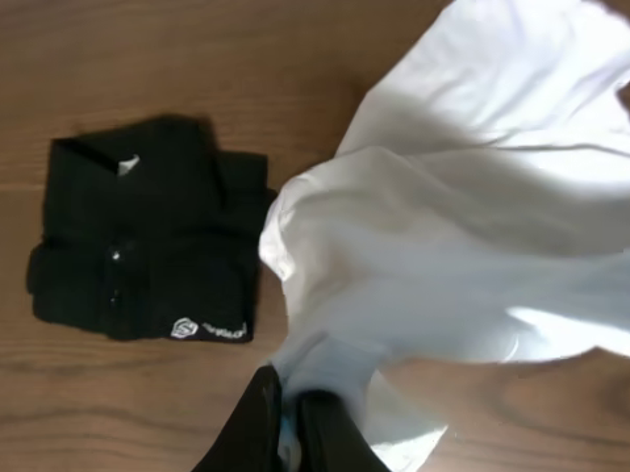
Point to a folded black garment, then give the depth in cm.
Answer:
(150, 250), 37.0 cm

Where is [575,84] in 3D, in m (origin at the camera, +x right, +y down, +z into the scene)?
(0.200, -0.116, 0.338)

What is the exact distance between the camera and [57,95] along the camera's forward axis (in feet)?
1.527

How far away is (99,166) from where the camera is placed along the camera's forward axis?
39.8cm

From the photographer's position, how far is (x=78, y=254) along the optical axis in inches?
14.89

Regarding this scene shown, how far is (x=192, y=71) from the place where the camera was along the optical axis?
0.445 metres

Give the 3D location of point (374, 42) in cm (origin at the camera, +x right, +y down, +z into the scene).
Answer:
(5.7, -19.0, 42.2)

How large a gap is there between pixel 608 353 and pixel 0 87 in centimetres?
67.7

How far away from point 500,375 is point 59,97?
531 millimetres

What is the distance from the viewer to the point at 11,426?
41.9 cm

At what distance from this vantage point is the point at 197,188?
14.94 inches

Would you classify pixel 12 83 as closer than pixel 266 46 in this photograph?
No

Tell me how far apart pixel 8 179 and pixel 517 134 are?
1.702 feet

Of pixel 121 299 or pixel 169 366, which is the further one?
pixel 169 366

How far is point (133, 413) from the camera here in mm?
404

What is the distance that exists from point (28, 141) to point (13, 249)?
0.123 metres

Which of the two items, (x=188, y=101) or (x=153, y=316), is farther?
(x=188, y=101)

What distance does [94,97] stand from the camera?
1.503 feet
